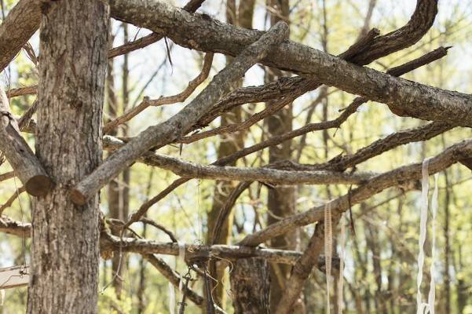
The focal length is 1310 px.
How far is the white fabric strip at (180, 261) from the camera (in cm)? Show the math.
Endpoints: (180, 241), (181, 291)
Actual span: about 35.6 cm
Span in the image = sqrt((181 - 180)^2 + (291 - 241)^2) = 50 px
Depth = focal length * actual span / span in the image = 1310 * 35.6 / 50 = 932.7 cm
